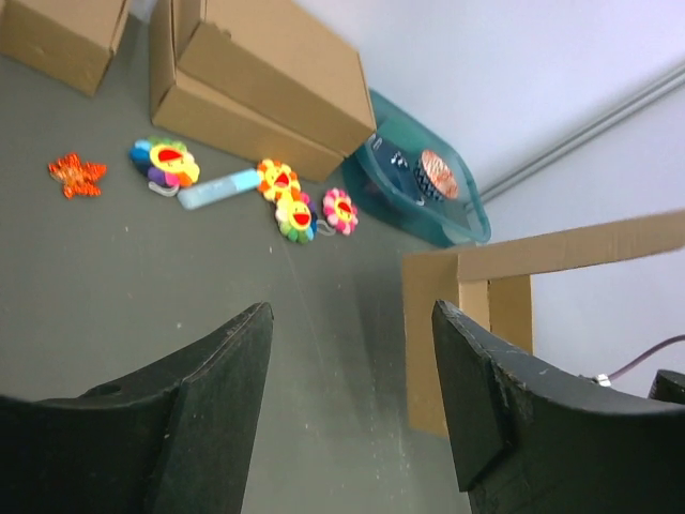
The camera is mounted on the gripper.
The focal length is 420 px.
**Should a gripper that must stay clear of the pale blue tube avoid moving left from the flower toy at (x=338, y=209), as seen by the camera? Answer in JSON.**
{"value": "yes"}

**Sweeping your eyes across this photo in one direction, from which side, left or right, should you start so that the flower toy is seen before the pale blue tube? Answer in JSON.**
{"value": "right"}

